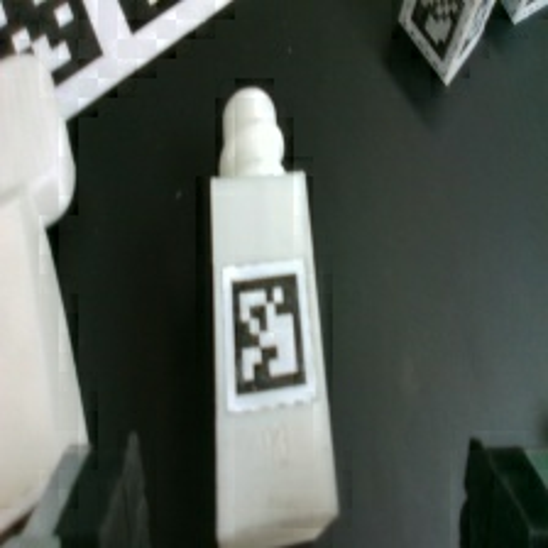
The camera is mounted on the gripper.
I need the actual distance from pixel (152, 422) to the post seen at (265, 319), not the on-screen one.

4.7cm

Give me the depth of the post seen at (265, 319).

11.0cm

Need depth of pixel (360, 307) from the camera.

14.8cm

